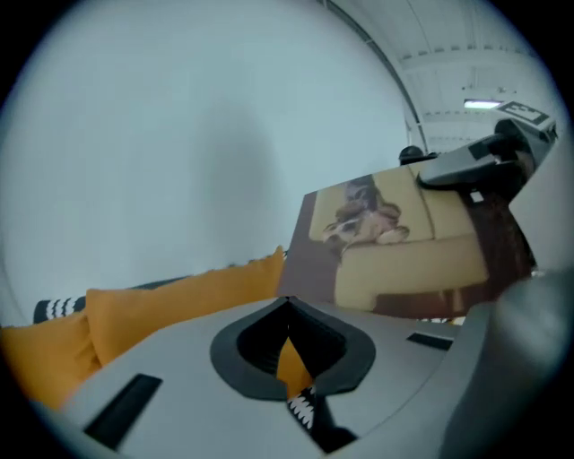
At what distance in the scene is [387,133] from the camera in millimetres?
882

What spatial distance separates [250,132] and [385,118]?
1.297 m

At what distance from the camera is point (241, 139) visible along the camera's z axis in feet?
1.139

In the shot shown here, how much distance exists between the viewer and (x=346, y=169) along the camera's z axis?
0.638 metres

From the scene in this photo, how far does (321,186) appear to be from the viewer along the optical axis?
561 millimetres

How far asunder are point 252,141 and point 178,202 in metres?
0.276

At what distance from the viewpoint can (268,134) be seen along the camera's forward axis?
1.277ft

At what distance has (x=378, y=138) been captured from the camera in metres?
0.787

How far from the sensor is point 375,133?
2.494ft

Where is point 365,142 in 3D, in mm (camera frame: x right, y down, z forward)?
(496, -553, 703)

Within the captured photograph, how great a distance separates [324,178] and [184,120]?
1.775 ft

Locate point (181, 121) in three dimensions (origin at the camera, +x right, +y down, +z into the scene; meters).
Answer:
(-0.277, -0.285, 0.243)

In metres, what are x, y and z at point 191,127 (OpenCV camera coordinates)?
(-0.253, -0.271, 0.263)

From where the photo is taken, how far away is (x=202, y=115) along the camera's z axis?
267 millimetres

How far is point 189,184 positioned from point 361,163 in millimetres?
859

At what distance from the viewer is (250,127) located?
35.2 centimetres
